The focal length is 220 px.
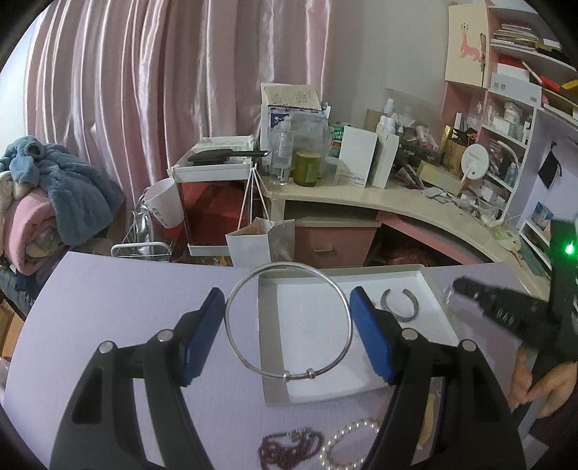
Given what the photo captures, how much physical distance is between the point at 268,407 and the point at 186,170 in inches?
20.51

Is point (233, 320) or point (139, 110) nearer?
point (233, 320)

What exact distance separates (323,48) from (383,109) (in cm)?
41.1

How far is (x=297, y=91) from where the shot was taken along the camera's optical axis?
63.1cm

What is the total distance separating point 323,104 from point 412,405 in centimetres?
82.0

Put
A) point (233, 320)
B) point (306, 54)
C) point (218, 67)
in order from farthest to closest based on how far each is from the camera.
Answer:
point (306, 54) → point (218, 67) → point (233, 320)

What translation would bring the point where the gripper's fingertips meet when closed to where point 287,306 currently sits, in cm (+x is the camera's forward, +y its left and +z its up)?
(17.4, 0.1, -6.5)

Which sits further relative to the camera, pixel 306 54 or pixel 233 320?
pixel 306 54

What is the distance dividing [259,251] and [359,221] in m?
0.35

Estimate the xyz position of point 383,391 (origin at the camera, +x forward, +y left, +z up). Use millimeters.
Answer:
(204, -116, -189)

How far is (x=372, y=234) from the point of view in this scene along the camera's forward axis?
75.6cm

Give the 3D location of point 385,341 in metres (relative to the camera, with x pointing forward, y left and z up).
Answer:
(0.068, -0.035, -0.038)

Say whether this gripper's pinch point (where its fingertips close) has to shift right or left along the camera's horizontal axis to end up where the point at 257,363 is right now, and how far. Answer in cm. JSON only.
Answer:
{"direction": "left", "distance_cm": 3.7}

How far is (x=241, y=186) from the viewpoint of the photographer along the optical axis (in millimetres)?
742

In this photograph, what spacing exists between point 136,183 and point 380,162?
1.01 metres

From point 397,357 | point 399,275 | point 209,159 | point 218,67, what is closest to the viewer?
point 397,357

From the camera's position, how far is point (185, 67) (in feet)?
2.01

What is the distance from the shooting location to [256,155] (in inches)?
21.70

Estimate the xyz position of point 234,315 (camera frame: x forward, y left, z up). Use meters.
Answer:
(0.284, 0.073, -0.108)

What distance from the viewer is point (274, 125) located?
0.63 meters

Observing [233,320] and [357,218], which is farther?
[357,218]

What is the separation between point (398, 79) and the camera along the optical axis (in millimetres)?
756

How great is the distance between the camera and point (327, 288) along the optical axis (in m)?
0.34

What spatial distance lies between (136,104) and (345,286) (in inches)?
38.24

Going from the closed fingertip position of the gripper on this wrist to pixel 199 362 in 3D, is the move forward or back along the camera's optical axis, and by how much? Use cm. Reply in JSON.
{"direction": "back", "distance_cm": 6.1}

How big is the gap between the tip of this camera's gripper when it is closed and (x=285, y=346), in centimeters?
16.1

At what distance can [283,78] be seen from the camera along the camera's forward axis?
29.34 inches
